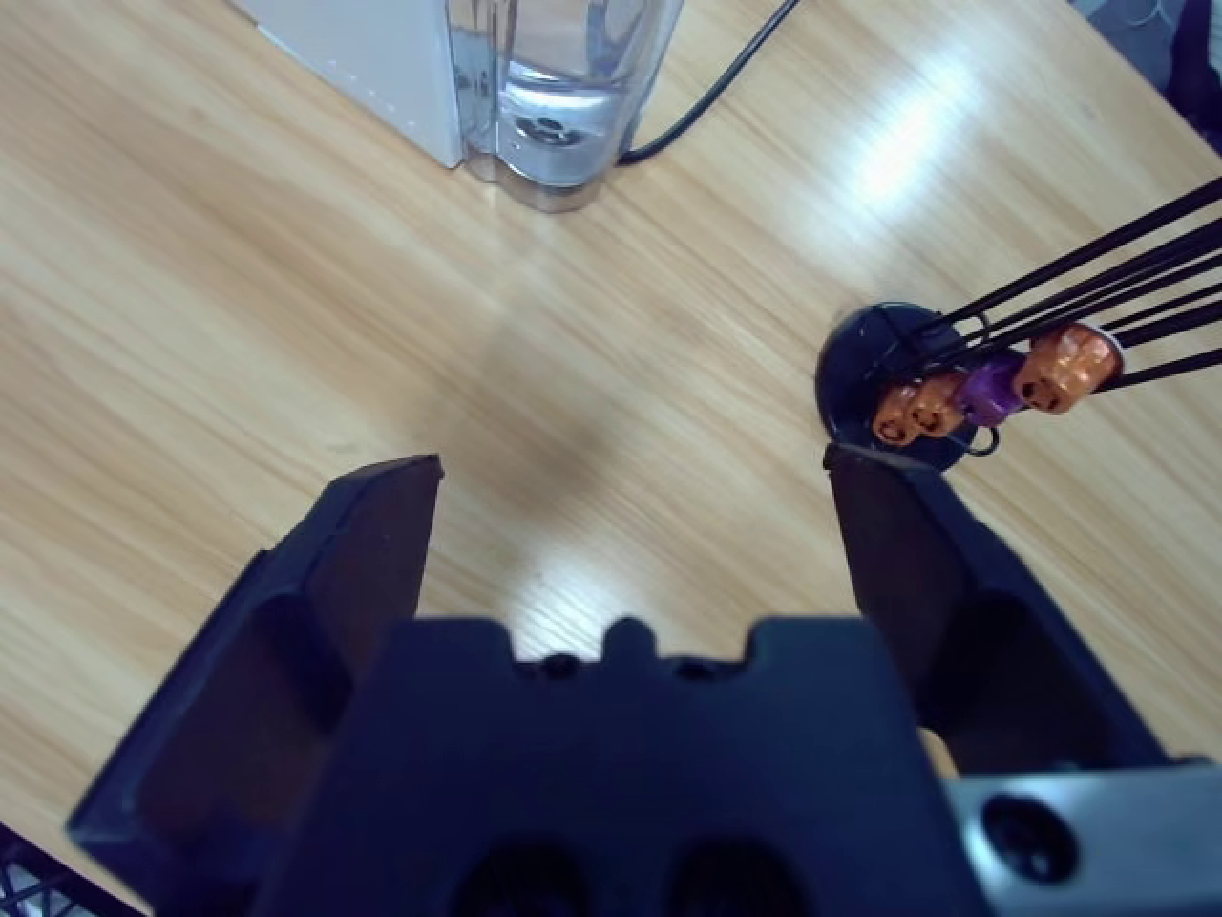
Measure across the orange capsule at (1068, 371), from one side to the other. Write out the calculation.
Real size ~ 2.7 cm
Opposite edges: (1042, 338), (1087, 395)
Apparent size = sqrt((1087 - 1042)**2 + (395 - 338)**2) = 73 px
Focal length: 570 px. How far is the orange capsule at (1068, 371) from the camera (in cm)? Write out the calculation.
Distance = focal length * real size / apparent size = 570 * 2.7 / 73 = 21.1 cm
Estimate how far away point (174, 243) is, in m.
0.28
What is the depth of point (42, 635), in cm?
25.1
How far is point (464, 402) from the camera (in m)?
0.30
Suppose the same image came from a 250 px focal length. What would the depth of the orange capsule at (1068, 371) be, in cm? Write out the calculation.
Distance = focal length * real size / apparent size = 250 * 2.7 / 73 = 9.2 cm
